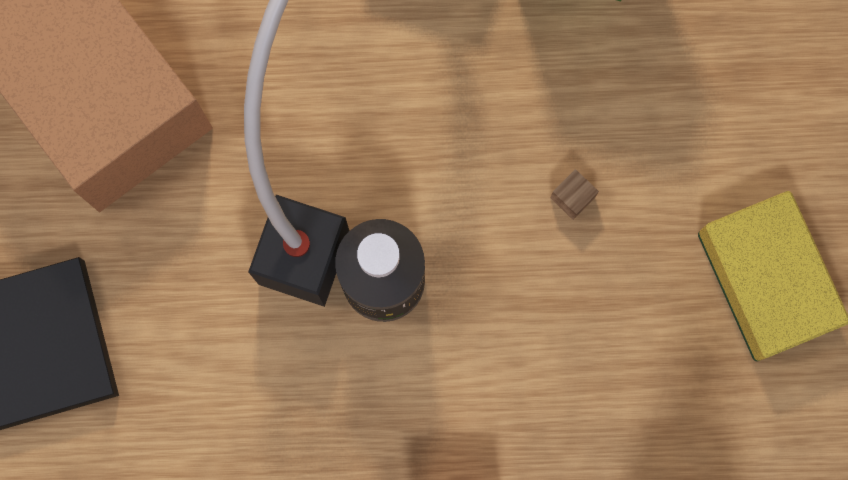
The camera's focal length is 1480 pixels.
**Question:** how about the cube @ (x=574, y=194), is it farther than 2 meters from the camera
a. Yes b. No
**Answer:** b.

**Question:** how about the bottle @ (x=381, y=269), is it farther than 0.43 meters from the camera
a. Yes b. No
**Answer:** a.

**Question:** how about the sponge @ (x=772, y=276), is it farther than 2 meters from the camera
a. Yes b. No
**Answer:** b.

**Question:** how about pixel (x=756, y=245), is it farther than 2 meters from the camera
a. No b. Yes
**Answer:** a.

